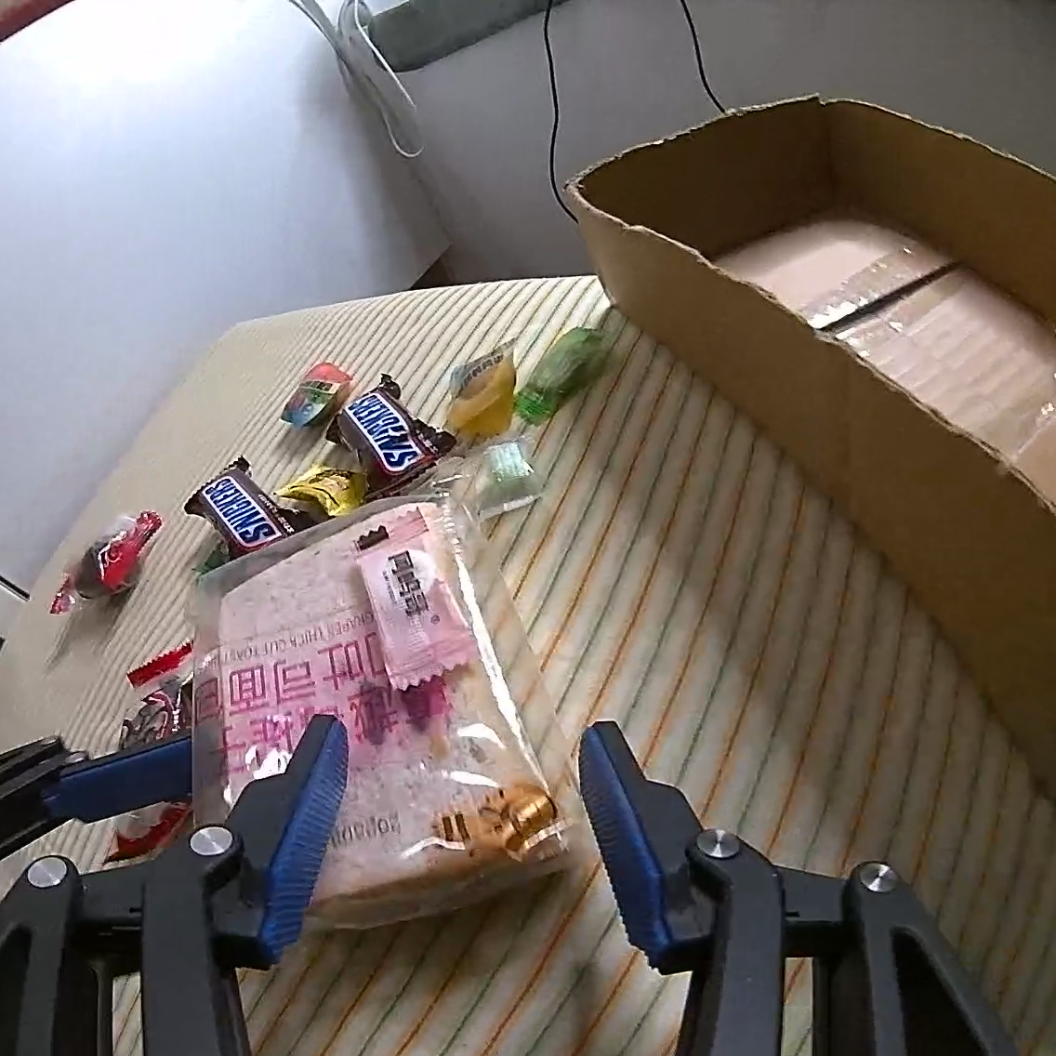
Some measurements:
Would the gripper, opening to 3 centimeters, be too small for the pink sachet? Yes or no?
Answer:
No
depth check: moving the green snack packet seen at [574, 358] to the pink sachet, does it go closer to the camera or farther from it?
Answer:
closer
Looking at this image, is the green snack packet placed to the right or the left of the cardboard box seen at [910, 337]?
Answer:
left
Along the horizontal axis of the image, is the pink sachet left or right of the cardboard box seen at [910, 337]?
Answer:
left
